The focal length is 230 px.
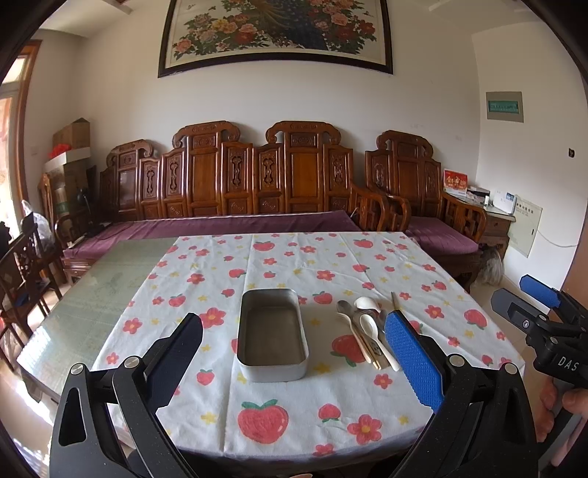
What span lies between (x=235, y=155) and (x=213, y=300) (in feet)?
3.941

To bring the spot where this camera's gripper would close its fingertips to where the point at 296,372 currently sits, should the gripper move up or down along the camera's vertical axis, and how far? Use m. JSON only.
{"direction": "down", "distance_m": 0.170}

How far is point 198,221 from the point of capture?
1388 mm

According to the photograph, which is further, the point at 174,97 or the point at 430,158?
the point at 430,158

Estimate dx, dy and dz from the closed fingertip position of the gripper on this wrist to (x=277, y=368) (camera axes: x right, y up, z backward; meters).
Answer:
(-0.026, -0.155, -0.197)

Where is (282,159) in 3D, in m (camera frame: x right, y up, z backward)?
(-0.079, 0.618, -1.460)

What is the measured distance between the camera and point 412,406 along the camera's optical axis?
28.2 cm

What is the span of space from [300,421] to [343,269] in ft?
1.580

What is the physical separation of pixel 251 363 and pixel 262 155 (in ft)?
4.524

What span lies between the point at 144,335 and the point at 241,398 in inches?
10.96

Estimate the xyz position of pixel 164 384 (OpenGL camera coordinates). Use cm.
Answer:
(-5.0, -5.2, -6.6)

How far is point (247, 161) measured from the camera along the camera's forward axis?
1449 millimetres

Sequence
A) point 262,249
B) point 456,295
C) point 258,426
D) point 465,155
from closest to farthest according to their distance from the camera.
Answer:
point 258,426 < point 456,295 < point 262,249 < point 465,155

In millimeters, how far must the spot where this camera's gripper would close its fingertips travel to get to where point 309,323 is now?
381

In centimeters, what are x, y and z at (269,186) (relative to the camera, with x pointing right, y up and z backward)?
(-16.4, 43.4, -149.6)

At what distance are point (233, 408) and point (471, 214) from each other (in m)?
1.692

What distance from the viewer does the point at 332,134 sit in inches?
55.77

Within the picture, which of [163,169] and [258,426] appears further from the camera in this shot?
[163,169]

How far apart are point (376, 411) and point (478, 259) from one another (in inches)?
54.92

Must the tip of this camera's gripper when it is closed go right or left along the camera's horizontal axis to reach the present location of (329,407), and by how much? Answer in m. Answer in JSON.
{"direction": "right", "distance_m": 0.059}

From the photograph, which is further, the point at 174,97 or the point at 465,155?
the point at 465,155

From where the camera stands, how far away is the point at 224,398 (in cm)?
31.2

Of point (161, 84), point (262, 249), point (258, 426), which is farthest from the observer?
point (161, 84)

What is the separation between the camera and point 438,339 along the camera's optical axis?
1.346ft

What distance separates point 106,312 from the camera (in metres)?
0.451

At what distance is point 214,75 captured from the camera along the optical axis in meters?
1.203

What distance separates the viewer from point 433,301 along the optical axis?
1.757 feet
